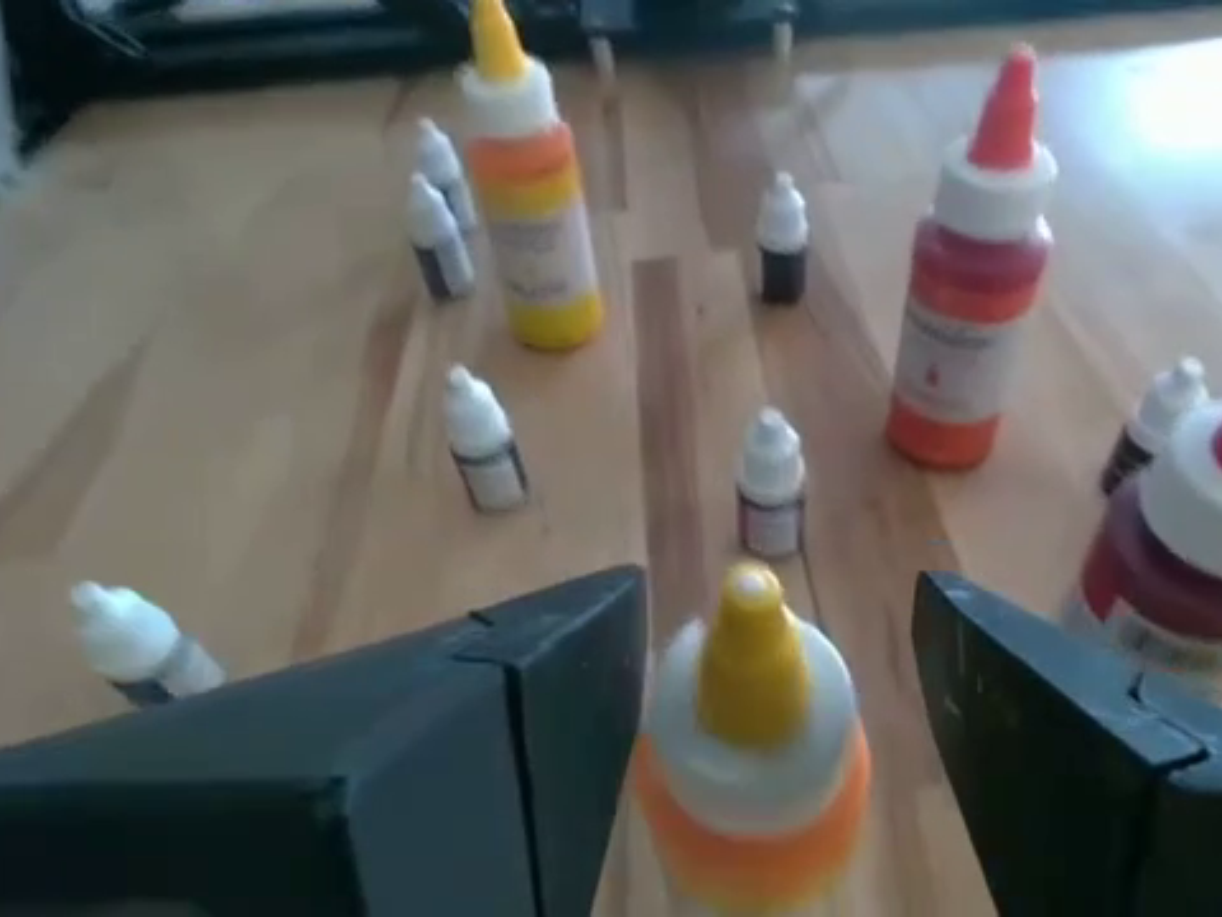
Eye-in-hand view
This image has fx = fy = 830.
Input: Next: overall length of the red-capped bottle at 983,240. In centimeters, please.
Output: 11.5 centimeters end to end.
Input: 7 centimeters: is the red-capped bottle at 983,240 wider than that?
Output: no
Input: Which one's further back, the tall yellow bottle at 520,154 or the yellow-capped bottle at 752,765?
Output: The more distant is the tall yellow bottle.
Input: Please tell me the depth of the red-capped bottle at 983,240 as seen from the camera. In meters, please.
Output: Around 0.203 meters.
